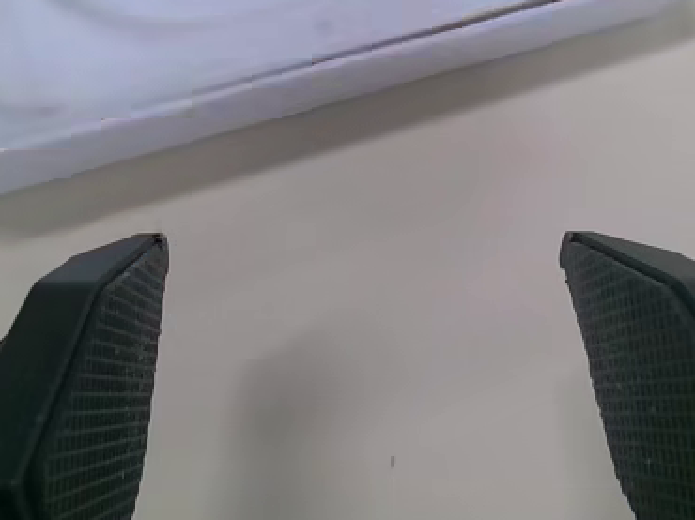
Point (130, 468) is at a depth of 0.081 m.
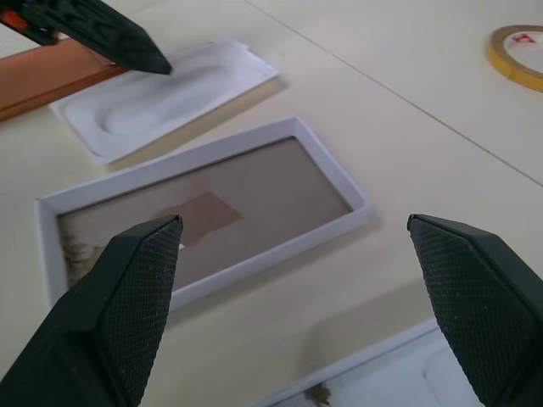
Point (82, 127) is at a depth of 0.266 m.
